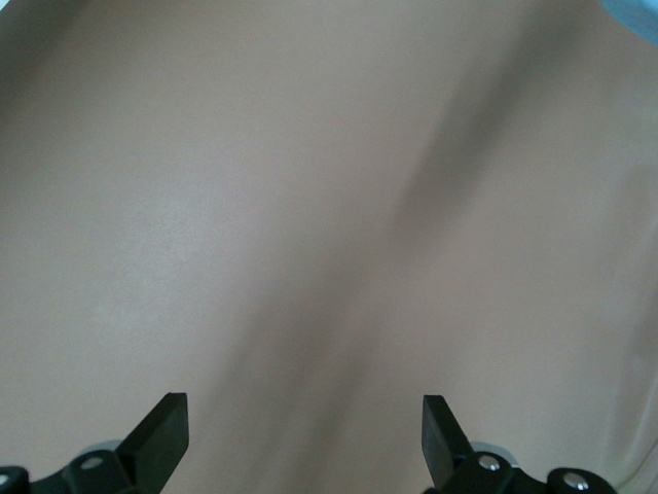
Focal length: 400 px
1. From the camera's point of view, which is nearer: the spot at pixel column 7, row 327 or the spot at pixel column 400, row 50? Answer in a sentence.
Of the two, the spot at pixel column 7, row 327 and the spot at pixel column 400, row 50, the one nearest the camera is the spot at pixel column 7, row 327.
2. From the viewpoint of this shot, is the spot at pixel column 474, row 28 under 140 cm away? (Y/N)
Y.
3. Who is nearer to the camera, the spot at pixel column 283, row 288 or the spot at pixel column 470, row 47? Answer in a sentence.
Of the spot at pixel column 283, row 288 and the spot at pixel column 470, row 47, the shallower in depth is the spot at pixel column 283, row 288.
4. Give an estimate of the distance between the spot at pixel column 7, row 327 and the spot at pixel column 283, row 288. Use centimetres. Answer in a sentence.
As the crow flies, the spot at pixel column 7, row 327 to the spot at pixel column 283, row 288 is 28.9 cm.
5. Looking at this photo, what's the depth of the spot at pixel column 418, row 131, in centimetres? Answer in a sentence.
In this image, the depth of the spot at pixel column 418, row 131 is roughly 55.2 cm.
